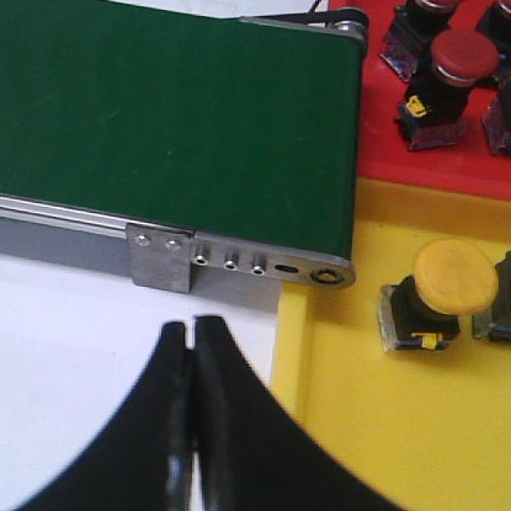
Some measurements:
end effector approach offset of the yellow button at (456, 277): 14.9 centimetres
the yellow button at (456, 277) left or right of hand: right
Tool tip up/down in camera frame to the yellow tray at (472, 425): down
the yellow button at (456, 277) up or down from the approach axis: down
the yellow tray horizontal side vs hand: right
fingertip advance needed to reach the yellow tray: 15.9 centimetres
